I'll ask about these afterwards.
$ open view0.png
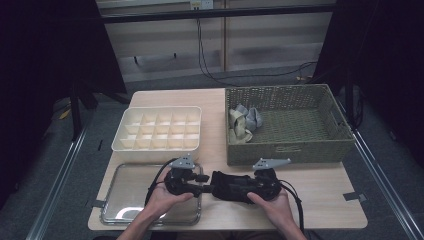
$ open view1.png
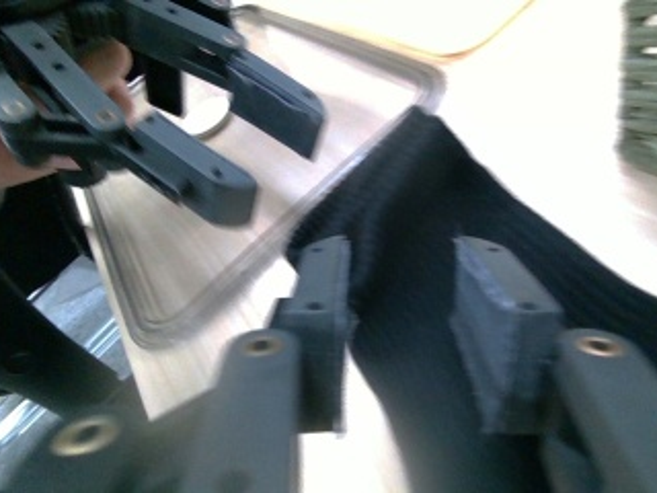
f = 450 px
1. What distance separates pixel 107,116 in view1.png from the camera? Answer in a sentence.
The camera's distance to pixel 107,116 in view1.png comes out to 134mm.
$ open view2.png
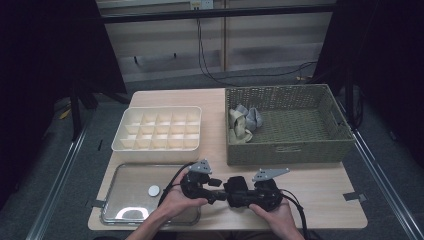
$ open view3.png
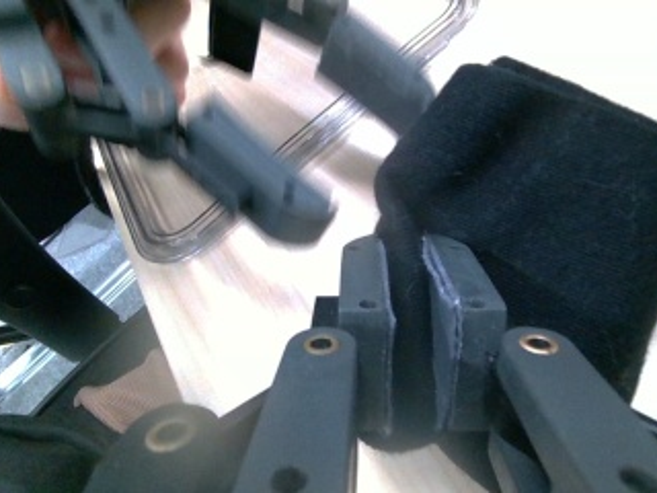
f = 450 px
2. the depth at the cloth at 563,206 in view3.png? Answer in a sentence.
The distance between the lens and the cloth at 563,206 in view3.png is 76mm.
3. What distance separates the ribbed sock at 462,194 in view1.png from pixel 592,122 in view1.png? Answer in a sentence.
distance from the ribbed sock at 462,194 in view1.png to pixel 592,122 in view1.png is roughly 59mm
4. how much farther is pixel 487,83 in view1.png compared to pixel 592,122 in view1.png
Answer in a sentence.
The distance from the camera to pixel 487,83 in view1.png exceeds that to pixel 592,122 in view1.png by 41mm.
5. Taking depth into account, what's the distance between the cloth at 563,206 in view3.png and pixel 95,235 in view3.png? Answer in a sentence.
In the real scene, the cloth at 563,206 in view3.png and pixel 95,235 in view3.png are separated by 1639mm, point to point.
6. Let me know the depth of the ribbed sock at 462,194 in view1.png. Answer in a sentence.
The camera's distance to the ribbed sock at 462,194 in view1.png comes out to 175mm.
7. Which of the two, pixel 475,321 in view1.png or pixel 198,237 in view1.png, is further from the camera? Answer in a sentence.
Of the two, pixel 475,321 in view1.png and pixel 198,237 in view1.png, the farther is pixel 198,237 in view1.png.
